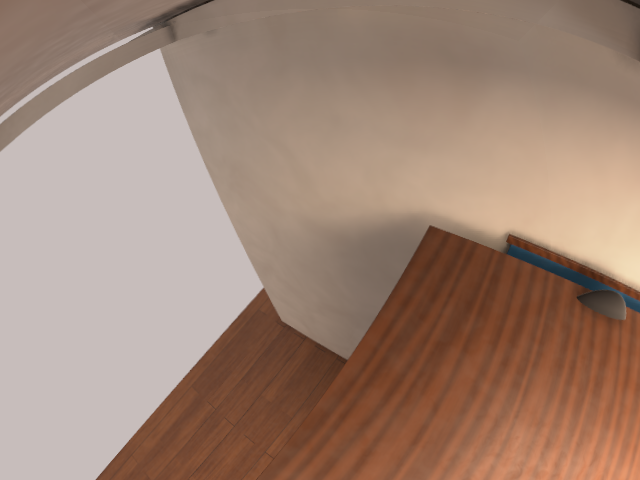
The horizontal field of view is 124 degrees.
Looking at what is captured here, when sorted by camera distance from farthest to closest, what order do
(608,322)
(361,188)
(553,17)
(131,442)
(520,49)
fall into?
(131,442) > (361,188) > (608,322) > (520,49) > (553,17)

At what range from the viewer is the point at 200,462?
218.3 centimetres

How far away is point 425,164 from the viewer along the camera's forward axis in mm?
845

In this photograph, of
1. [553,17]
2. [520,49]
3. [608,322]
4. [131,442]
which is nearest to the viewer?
[553,17]

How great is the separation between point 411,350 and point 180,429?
3.044 metres

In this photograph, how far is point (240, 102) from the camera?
3.732 feet

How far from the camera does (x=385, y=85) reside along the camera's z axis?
73.7 centimetres

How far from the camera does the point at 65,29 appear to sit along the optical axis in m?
0.236

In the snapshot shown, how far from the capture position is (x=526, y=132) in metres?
0.575

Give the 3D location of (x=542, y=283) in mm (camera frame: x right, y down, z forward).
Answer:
(623, 122, 655)

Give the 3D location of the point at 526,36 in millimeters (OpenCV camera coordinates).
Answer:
(450, -443, 419)

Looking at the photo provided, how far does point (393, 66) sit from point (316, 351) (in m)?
2.791

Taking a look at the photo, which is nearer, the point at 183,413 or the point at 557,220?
the point at 557,220

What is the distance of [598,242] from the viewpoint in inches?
23.26

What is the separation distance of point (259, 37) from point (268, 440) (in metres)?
3.023

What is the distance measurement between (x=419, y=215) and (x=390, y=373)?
596mm

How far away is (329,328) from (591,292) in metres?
2.083

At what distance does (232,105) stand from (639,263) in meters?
1.654

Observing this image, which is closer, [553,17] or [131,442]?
[553,17]

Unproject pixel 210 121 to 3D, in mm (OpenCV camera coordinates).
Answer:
(-566, -612, 1367)

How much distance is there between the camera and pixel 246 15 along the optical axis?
591 millimetres

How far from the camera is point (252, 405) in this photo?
2595 millimetres

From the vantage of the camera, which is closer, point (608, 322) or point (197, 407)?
point (608, 322)
